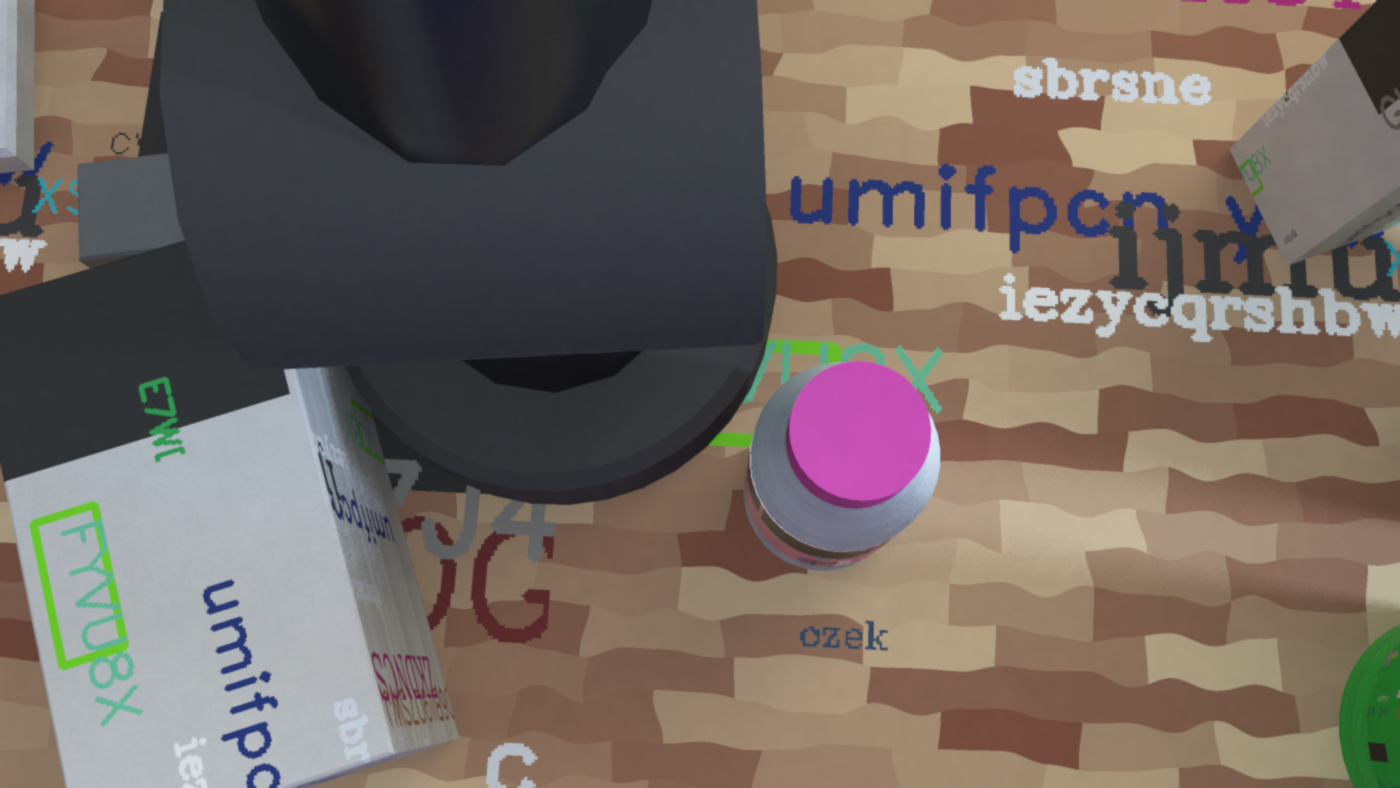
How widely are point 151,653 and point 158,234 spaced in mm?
128

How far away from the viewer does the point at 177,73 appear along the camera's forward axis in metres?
0.210

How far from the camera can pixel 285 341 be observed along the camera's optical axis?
236 millimetres

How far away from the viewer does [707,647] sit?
0.347m

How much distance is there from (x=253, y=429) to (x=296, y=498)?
0.062 ft

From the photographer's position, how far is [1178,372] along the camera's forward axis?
0.364m

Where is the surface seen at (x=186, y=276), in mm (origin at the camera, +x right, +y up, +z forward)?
(-119, 27, 293)

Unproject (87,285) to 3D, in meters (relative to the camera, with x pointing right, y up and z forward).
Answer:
(-0.141, 0.025, 0.292)

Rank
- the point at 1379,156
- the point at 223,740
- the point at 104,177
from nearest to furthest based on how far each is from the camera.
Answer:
the point at 223,740, the point at 1379,156, the point at 104,177

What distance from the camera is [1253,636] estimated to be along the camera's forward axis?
1.139 ft

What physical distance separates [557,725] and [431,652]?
0.039m

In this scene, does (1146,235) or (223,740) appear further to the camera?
(1146,235)

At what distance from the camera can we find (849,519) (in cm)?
28.1

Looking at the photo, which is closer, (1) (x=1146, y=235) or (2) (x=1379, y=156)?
(2) (x=1379, y=156)

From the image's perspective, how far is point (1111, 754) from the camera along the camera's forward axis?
34.0cm

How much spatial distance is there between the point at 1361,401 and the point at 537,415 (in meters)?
0.233

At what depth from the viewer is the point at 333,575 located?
27.7 centimetres

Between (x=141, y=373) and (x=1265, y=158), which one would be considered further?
(x=1265, y=158)

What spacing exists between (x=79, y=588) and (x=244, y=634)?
1.50 inches

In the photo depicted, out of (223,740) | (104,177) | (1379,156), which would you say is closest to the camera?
(223,740)

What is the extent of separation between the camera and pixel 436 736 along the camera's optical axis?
12.38 inches

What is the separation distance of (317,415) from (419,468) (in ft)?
0.215

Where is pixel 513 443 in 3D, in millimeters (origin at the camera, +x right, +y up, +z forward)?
(-48, -13, 324)
